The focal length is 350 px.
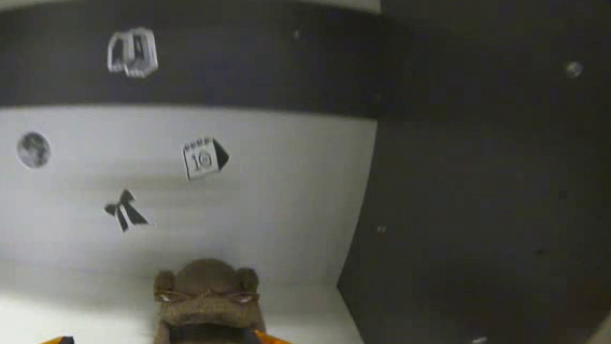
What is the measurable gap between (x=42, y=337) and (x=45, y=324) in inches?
0.78

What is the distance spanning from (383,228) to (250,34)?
22.7 centimetres

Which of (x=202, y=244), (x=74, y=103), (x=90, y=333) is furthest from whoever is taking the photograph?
(x=202, y=244)

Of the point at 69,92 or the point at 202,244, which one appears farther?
the point at 202,244

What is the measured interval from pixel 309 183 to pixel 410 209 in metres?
0.11

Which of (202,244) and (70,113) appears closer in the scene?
(70,113)

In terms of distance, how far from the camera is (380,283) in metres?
0.30

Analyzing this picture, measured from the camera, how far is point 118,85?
0.26 meters

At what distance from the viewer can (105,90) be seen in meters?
0.26

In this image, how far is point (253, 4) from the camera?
276 millimetres

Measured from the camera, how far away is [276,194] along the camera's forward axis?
1.101 feet

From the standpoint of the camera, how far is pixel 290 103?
12.27 inches

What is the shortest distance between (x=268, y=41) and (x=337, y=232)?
0.740 ft

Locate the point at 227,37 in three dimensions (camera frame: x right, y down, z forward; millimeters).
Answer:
(-59, -135, 279)

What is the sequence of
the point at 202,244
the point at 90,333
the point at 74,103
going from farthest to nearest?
the point at 202,244, the point at 74,103, the point at 90,333

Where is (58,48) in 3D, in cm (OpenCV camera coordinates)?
(-20.9, -13.7, 23.5)

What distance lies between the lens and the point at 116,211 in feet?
0.98

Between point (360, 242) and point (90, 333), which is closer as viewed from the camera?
point (90, 333)

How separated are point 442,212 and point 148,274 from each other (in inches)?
11.80

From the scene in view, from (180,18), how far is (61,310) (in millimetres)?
333

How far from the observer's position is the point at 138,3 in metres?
0.25

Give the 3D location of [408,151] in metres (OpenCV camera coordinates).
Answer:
(0.090, -0.020, 0.283)

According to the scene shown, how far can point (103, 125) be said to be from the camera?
27.0 cm
